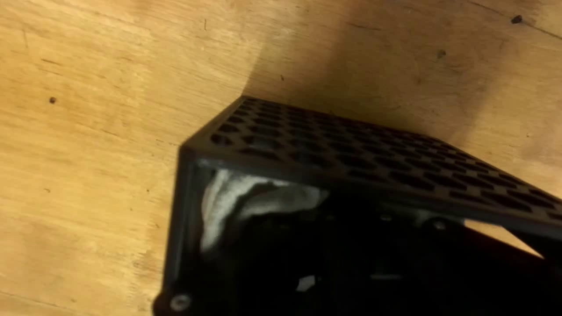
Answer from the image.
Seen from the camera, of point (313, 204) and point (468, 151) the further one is point (468, 151).
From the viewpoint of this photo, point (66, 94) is 21 cm away.
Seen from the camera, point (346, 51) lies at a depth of 20 cm.
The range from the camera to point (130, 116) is 21 cm.
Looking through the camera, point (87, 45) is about 20 cm away.
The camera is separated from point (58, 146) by 22 cm.
